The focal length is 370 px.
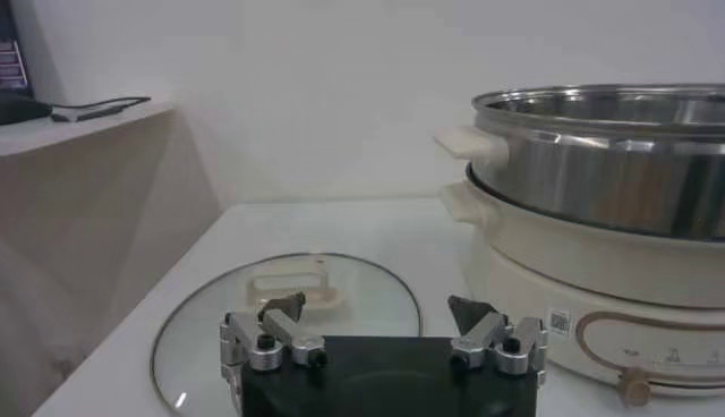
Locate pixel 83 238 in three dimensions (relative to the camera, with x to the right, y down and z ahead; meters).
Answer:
(-0.611, 0.052, 0.810)

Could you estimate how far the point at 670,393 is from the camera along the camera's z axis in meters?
0.282

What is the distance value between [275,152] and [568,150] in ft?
1.824

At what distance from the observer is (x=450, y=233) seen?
0.571m

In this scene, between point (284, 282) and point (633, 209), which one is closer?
point (633, 209)

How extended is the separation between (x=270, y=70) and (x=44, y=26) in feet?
1.323

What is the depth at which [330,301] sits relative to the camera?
0.389 metres

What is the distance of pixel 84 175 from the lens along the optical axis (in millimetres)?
754

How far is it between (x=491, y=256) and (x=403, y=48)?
0.437 meters

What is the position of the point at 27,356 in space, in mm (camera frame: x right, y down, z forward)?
(-855, 361, 947)

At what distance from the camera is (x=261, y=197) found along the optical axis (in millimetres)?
748

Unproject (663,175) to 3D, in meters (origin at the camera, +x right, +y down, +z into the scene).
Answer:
(0.188, -0.025, 0.231)

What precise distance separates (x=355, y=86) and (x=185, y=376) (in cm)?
51.6

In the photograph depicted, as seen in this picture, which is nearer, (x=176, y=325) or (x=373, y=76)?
(x=176, y=325)

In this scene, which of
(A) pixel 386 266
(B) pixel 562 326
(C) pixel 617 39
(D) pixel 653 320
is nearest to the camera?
(D) pixel 653 320

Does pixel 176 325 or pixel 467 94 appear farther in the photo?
pixel 467 94

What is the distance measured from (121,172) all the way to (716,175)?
34.49 inches

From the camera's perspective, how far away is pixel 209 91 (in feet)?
2.235

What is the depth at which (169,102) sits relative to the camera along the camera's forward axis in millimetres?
690

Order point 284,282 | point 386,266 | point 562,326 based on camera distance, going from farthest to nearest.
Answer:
point 386,266
point 284,282
point 562,326

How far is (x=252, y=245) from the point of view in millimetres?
574

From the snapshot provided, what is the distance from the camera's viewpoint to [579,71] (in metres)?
0.633

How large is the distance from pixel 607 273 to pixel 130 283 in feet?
3.026
